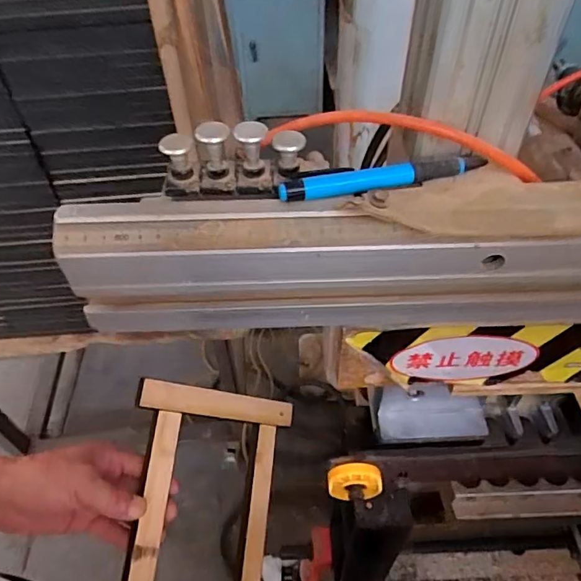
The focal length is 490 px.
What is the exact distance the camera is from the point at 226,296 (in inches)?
11.67

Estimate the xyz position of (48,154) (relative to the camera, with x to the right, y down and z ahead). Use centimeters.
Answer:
(-32.2, -18.1, 65.3)

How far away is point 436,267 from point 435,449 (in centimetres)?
23.4

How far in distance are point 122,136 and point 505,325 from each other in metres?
0.53

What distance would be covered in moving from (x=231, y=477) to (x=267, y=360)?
416mm

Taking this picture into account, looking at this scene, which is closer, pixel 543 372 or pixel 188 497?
pixel 543 372

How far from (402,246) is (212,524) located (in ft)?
4.49

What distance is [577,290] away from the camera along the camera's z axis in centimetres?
30.3

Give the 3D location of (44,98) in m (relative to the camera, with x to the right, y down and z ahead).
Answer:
(-0.301, -0.234, 0.598)

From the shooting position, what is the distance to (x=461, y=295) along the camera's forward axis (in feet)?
0.99

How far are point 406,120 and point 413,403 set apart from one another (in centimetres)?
27.9

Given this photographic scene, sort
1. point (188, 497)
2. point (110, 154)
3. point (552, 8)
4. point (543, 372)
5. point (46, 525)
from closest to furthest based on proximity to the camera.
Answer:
point (552, 8), point (543, 372), point (46, 525), point (110, 154), point (188, 497)

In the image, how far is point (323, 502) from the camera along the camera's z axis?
1.32 metres

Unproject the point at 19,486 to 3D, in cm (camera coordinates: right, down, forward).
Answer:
(-22.4, 16.2, 40.9)

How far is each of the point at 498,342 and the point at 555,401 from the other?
18.4 centimetres

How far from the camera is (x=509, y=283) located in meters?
0.30

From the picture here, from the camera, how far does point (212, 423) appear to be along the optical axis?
1.40 meters

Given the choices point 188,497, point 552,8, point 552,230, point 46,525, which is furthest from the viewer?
point 188,497

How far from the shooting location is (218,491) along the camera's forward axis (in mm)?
1446

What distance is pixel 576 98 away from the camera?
856 mm

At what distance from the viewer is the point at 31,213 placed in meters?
0.72

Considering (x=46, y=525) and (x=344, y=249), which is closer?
(x=344, y=249)

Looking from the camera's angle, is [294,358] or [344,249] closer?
[344,249]
